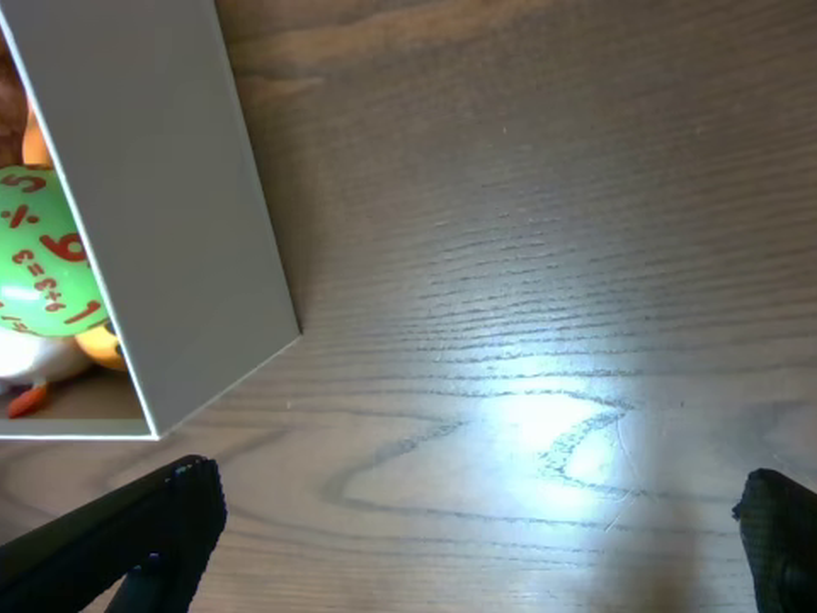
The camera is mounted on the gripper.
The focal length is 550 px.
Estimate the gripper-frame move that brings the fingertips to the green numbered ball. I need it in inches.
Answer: 6 inches to the left, 0 inches up and 4 inches forward from the fingertips.
